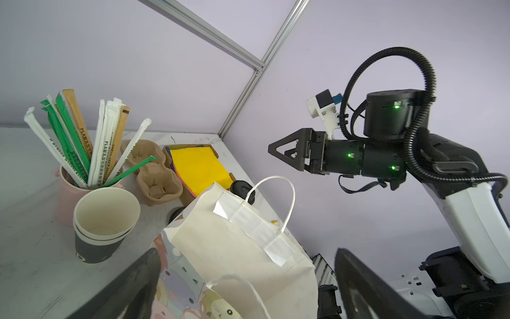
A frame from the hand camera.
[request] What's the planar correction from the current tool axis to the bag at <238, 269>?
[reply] 0.024 m to the left and 0.240 m down.
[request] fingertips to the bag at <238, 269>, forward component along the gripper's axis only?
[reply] About 0.148 m.
